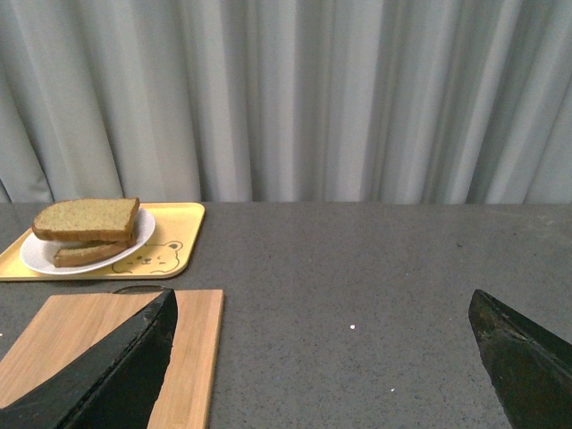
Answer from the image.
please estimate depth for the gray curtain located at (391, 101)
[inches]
27.6 in

